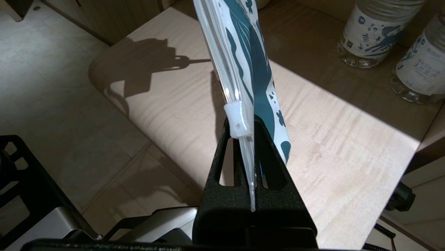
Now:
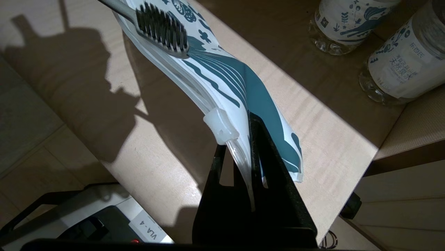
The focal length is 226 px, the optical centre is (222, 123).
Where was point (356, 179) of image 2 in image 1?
[401, 169]
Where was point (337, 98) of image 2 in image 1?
[372, 103]
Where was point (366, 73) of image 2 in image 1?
[395, 78]
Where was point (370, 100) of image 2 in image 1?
[405, 101]
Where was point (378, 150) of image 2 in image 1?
[420, 142]
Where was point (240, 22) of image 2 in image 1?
[279, 55]
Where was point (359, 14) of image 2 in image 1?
[377, 33]
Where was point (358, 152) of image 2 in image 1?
[400, 146]
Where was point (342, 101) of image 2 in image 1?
[377, 105]
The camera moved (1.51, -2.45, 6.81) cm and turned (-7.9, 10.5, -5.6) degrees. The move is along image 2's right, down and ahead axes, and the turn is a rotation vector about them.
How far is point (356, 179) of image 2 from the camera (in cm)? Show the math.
Same point in image 1: (401, 169)
Lens distortion: small
Corrected for the turn = (401, 169) rotated by (7.9, -10.5, 5.6) degrees = (336, 147)
Parallax in y = 147 - 179 = -32 px
Pixels from centre = 147 - 123 = 24 px
Depth = (focal length * move down - pixels from centre * move ahead) / parallax = (226 * (-2.45) - 24 * 6.81) / (-32) = (-553.7 - 163.44) / (-32) = -717.14 / (-32) = 22.4 cm
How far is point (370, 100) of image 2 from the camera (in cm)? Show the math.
Same point in image 1: (405, 101)
Lens distortion: small
Corrected for the turn = (405, 101) rotated by (7.9, -10.5, 5.6) degrees = (350, 88)
Parallax in x = 350 - 370 = -20 px
Pixels from centre = 350 - 222 = 128 px
Depth = (focal length * move right - pixels from centre * move ahead) / parallax = (226 * 1.51 - 128 * 6.81) / (-20) = (341.26 - 871.68) / (-20) = -530.42 / (-20) = 26.5 cm
